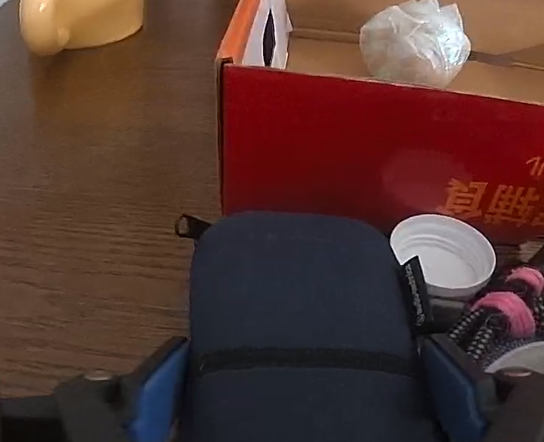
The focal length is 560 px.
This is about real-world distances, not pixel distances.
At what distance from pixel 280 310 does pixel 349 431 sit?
4.4 cm

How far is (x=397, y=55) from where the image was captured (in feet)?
1.037

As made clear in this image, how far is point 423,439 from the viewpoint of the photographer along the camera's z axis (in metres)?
0.122

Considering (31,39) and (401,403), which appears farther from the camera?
(31,39)

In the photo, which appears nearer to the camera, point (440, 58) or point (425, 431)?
point (425, 431)

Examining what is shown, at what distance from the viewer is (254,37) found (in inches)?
9.59

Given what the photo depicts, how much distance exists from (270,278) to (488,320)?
70 millimetres

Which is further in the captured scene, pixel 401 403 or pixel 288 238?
pixel 288 238

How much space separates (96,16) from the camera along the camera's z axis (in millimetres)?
364

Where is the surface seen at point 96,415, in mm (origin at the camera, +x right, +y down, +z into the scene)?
(-29, 32, 85)

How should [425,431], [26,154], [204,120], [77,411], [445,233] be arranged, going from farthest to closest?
[204,120] → [26,154] → [445,233] → [425,431] → [77,411]

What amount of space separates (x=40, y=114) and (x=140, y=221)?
0.119 metres

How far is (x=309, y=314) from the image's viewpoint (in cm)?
15.5

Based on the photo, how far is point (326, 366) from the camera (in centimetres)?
13.8

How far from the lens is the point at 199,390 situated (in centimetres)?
13.6

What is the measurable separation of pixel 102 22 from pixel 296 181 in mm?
241

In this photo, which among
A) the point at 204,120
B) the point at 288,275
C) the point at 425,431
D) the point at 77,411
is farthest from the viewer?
the point at 204,120

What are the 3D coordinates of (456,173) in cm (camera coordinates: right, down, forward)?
(7.0, -1.8, 20.4)

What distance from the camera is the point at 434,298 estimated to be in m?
0.188

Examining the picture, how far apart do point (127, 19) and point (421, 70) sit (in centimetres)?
21.7

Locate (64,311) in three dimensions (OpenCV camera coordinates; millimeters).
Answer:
(-76, 33, 193)

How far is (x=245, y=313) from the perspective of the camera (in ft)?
0.515

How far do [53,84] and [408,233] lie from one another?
245mm
